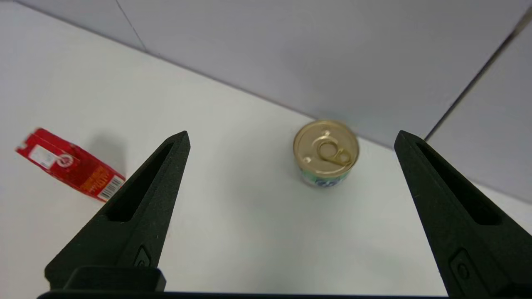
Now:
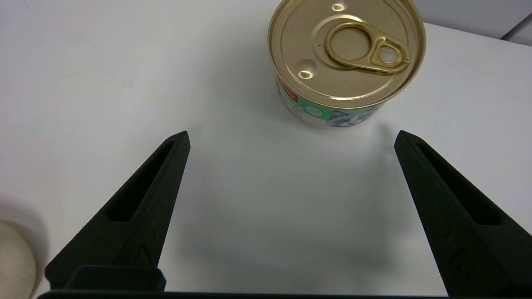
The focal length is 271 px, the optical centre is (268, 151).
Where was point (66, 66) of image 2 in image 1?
[193, 131]
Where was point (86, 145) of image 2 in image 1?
[196, 173]
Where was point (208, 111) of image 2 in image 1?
[263, 166]
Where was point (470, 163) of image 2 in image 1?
[397, 216]
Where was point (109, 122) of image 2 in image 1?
[210, 164]
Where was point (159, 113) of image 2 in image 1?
[237, 163]
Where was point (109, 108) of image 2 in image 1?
[212, 156]
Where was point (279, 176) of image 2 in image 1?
[295, 206]
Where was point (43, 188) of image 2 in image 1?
hidden
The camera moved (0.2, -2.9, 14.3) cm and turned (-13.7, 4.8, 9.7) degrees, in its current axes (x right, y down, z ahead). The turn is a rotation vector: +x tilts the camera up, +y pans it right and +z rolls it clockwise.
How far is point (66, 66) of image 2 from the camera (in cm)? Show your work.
Match in image 1: (193, 131)
Lens distortion: small
Corrected for the turn = (193, 131) rotated by (13.7, -4.8, -9.7) degrees = (156, 78)
Parallax in x = 156 - 66 = 90 px
Pixels from centre = 156 - 268 = -112 px
Depth = (focal length * move right - pixels from centre * move ahead) / parallax = (271 * 0.2 - (-112) * 14.3) / 90 = (54.2 - (-1601.6)) / 90 = 1655.8 / 90 = 18.4 cm
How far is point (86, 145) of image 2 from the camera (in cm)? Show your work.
Match in image 1: (196, 173)
Lens distortion: small
Corrected for the turn = (196, 173) rotated by (13.7, -4.8, -9.7) degrees = (170, 122)
Parallax in x = 170 - 86 = 84 px
Pixels from centre = 170 - 268 = -98 px
Depth = (focal length * move right - pixels from centre * move ahead) / parallax = (271 * 0.2 - (-98) * 14.3) / 84 = (54.2 - (-1401.4)) / 84 = 1455.6 / 84 = 17.3 cm
